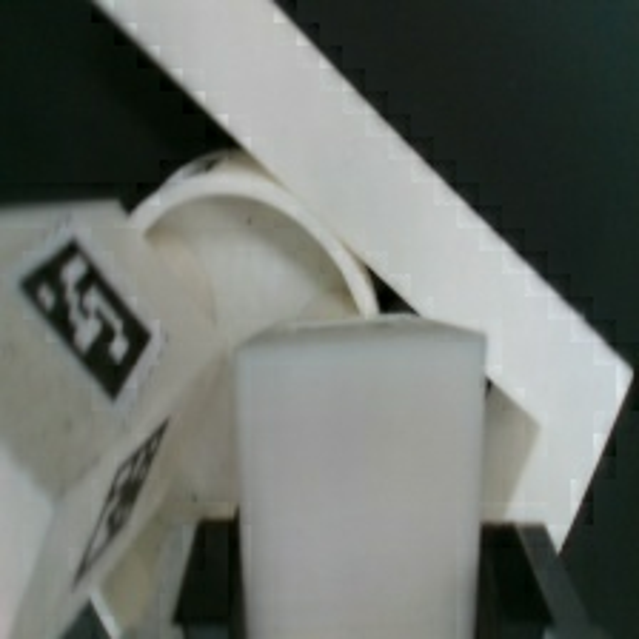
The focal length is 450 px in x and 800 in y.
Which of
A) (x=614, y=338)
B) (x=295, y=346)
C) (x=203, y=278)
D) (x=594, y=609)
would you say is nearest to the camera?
(x=295, y=346)

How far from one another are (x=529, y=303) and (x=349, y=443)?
0.075 meters

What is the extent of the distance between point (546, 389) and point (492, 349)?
0.018 meters

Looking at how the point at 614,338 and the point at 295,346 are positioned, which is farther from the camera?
the point at 614,338

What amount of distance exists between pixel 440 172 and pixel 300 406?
9.2 cm

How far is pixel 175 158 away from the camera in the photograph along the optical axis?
143 mm

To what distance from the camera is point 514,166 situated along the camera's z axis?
0.483 feet

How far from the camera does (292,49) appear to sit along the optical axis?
0.111 m

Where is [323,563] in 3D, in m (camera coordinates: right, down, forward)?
(0.000, 0.023, 0.075)

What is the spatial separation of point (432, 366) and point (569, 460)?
0.085 meters

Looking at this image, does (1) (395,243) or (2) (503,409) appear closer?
(1) (395,243)

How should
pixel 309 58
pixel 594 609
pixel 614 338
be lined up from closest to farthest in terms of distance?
pixel 309 58 → pixel 614 338 → pixel 594 609

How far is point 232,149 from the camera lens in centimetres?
13.7

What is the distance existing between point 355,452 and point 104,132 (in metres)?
0.109

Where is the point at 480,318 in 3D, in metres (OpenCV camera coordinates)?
(0.043, 0.001, 0.125)

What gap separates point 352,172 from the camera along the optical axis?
4.58 inches

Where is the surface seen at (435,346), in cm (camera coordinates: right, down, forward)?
(1.8, 0.3, 7.2)

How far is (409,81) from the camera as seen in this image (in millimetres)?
141

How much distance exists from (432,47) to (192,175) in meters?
0.076

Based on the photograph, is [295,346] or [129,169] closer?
[295,346]

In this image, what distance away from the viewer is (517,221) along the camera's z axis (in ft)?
0.493

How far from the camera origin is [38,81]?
13.8 cm

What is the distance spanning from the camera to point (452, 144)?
14.5 cm
